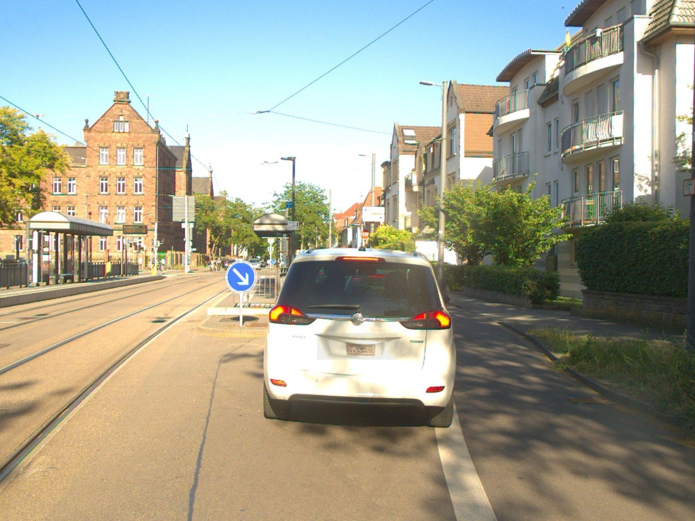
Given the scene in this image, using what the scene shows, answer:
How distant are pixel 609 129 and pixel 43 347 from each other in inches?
844

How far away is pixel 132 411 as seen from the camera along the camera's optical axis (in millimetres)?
7195

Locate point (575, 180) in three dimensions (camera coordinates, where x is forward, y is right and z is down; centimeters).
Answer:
(3051, 958, -323)

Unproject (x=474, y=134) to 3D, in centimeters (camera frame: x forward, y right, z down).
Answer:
(5022, 881, -832)

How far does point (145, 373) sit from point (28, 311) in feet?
42.5

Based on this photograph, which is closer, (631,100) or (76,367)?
(76,367)

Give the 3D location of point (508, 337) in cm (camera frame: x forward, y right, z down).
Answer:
(1535, 342, 156)

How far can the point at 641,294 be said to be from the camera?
16538 mm

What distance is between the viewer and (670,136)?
24207 millimetres

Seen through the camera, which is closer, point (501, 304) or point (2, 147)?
point (501, 304)

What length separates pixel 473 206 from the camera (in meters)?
31.1

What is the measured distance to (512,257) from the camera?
96.3ft

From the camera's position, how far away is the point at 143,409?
7.32 metres

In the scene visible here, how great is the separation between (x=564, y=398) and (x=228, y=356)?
517cm

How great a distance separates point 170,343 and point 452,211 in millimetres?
23536

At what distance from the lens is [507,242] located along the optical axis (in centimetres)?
3099

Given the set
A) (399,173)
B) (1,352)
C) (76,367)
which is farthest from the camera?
(399,173)

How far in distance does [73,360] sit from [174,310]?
10904mm

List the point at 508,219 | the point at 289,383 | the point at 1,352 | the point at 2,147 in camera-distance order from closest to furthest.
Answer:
1. the point at 289,383
2. the point at 1,352
3. the point at 508,219
4. the point at 2,147

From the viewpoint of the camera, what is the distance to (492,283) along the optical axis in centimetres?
2732

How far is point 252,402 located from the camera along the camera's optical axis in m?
7.73

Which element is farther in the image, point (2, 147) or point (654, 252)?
point (2, 147)

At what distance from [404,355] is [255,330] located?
28.6 feet
